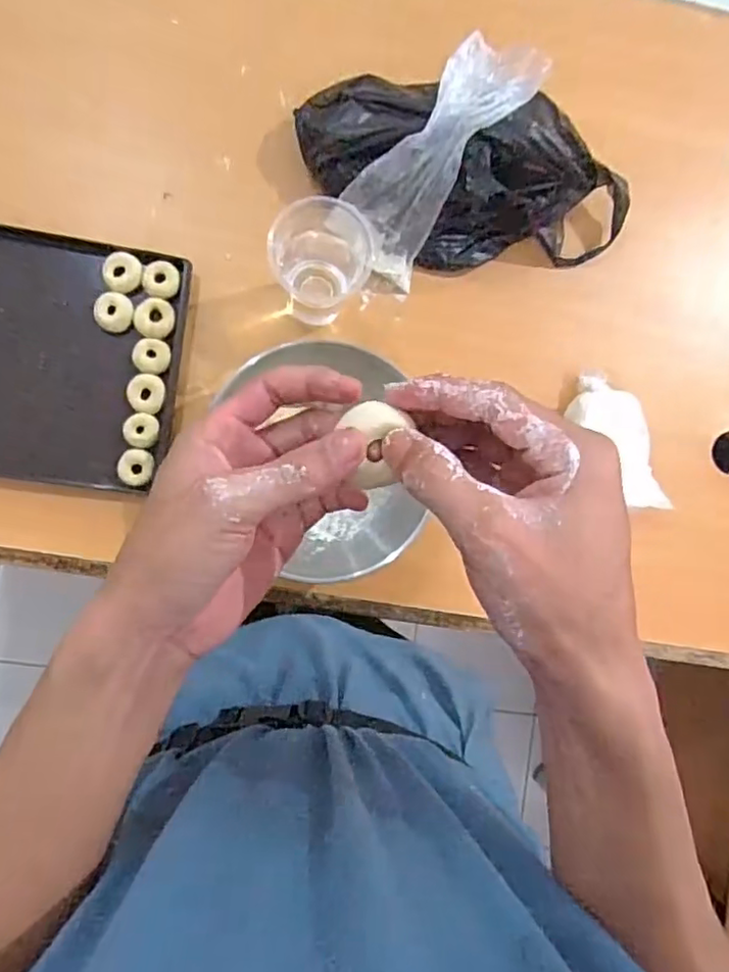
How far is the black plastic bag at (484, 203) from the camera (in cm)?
62.6
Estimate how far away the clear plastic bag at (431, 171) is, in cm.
59.9
